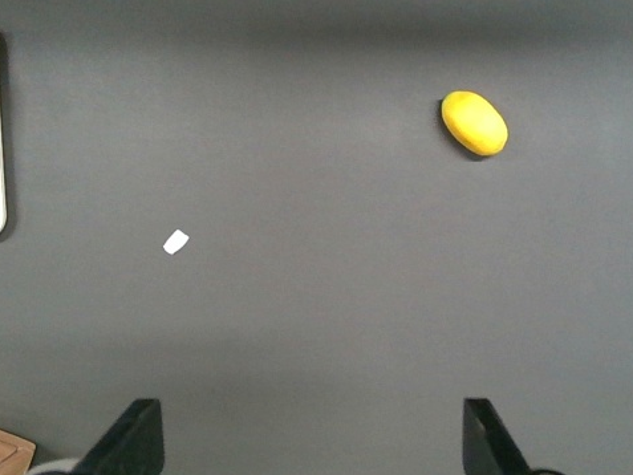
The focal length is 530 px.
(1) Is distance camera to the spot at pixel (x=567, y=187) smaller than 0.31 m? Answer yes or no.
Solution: No
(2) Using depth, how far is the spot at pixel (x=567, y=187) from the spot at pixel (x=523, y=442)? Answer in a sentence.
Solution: They're about 0.316 m apart.
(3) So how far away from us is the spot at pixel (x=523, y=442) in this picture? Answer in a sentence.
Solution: I'd estimate 0.644 m.
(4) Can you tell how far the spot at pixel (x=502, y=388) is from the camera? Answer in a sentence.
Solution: Its depth is about 0.614 m.
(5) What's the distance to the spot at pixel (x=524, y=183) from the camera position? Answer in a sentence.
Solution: The camera is 0.575 m from the spot at pixel (x=524, y=183).
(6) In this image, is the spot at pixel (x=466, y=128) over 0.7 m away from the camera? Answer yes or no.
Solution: No
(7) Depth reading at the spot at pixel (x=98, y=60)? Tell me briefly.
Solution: Approximately 0.574 m.
